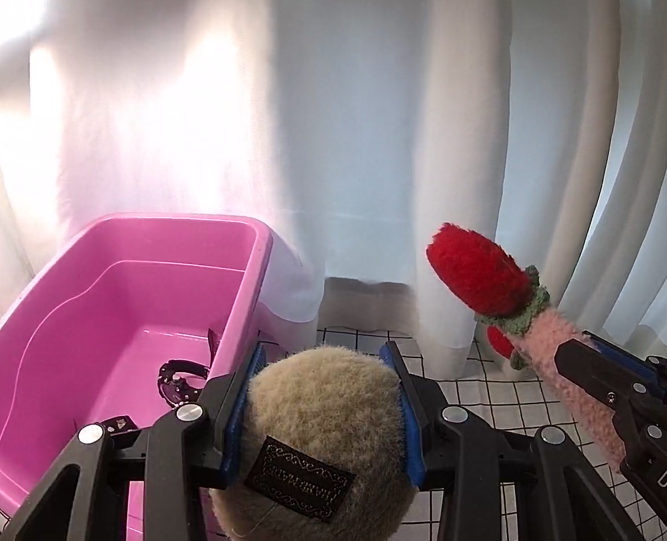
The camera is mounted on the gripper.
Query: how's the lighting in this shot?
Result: Bright light comes through the curtains and washes out the upper left, while the rest is softly lit.
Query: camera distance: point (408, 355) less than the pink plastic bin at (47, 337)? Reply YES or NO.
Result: NO.
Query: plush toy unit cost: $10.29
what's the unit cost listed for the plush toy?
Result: The listed unit cost is $10.29.
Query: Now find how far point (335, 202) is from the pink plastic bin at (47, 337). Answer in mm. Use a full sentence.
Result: The distance from the pink plastic bin at (47, 337) to point (335, 202) is 371 millimetres.
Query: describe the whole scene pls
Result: A black gripper with blue pads holds a fuzzy beige object in the foreground, and another black gripper on the right holds a plush item with a red top and pink stem. A pink bin sits on the left with a few dark items inside. White curtains hang behind, over a white surface with a dark grid pattern.
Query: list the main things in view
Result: A pink plastic bin with some dark items in it, a fuzzy beige object with a black label, a red and pink plush item, black gripper arms, white curtains and a grid-patterned surface.
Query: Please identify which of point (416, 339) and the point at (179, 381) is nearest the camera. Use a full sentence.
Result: In this photo, of point (416, 339) and the point at (179, 381), the one closer to the camera is the point at (179, 381).
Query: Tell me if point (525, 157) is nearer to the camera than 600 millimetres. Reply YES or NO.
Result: YES.
